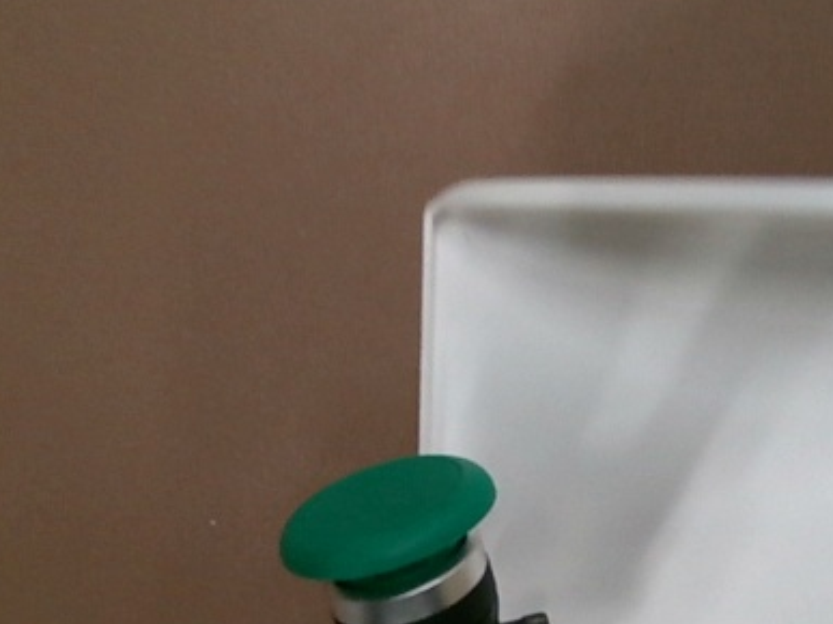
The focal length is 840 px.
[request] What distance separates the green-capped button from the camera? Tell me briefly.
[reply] 13.7 centimeters.
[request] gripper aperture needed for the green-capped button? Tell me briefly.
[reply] roughly 3.7 centimeters
